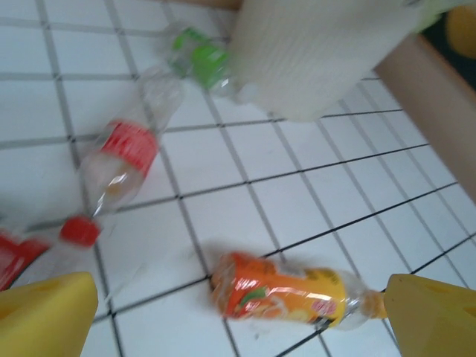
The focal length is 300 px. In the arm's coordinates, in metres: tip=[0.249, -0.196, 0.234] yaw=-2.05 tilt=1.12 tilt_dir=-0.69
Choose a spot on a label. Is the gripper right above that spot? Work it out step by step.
Label: at (131, 141)
Spot straight below the gripper: (142, 349)
Offset right in the picture ≈ -0.051 m
Offset up in the picture ≈ 0.175 m
Picture right, in the arm's axes = (cos(yaw), sin(yaw)) = (cos(-2.05), sin(-2.05)) = (-0.461, -0.887)
Picture up, in the arm's axes = (-sin(yaw), cos(yaw)) = (0.887, -0.461)
Move = offset right × picture right + offset up × picture up = -0.051 × (-0.461, -0.887) + 0.175 × (0.887, -0.461) = (0.179, -0.035) m
Goal = tip + move = (0.249, -0.196) + (0.179, -0.035) = (0.428, -0.231) m
Distance to move = √(0.179² + (-0.035)²) = 0.182 m
Lined up (within 0.02 m)? 0.182 ≥ 0.02, so no
